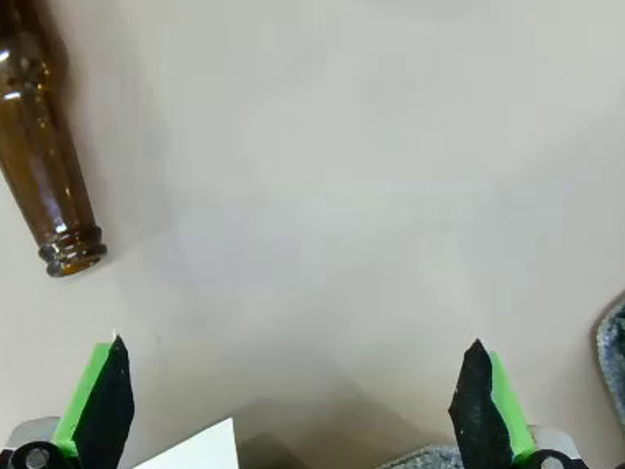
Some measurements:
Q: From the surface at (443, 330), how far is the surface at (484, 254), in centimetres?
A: 3.5 centimetres
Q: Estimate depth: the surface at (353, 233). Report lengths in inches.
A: 9.5 inches
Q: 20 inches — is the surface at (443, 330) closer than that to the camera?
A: yes
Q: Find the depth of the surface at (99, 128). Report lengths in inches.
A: 9.8 inches
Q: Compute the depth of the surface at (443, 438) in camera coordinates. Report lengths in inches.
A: 9.2 inches
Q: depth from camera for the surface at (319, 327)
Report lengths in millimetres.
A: 239 millimetres
